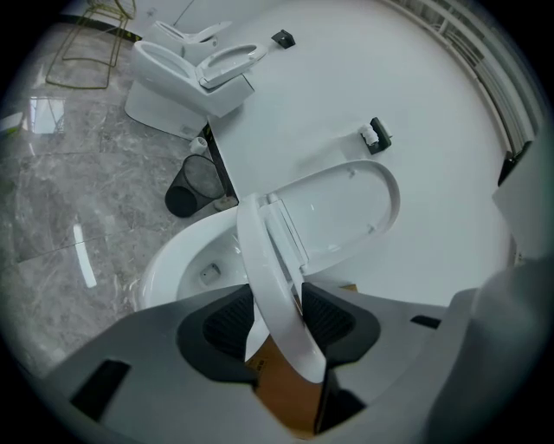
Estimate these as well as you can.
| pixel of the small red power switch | No small red power switch visible. |
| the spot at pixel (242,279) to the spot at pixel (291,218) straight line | 32.8 cm. |
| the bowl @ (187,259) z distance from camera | 21.2 cm. |
